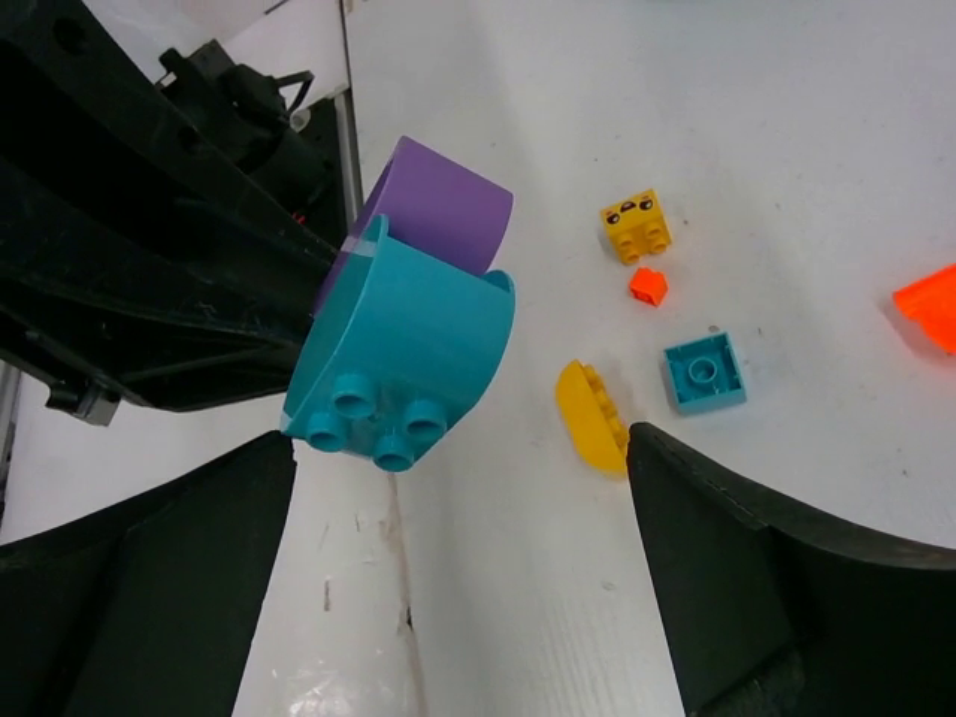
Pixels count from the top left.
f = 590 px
If the two objects were slid sideways until they lined up along the camera's line of sight, which would block the other from view, the tiny orange block at (x=649, y=284) or the teal lego at (x=407, y=342)?
the teal lego

Which side edge, left or right, could the tiny orange block at (x=649, y=284) reach only after the longer sideways trip?
left

Which direction, left or right, should a viewer glance to move from the tiny orange block at (x=649, y=284) over to the teal lego at (x=407, y=342) in this picture?
left

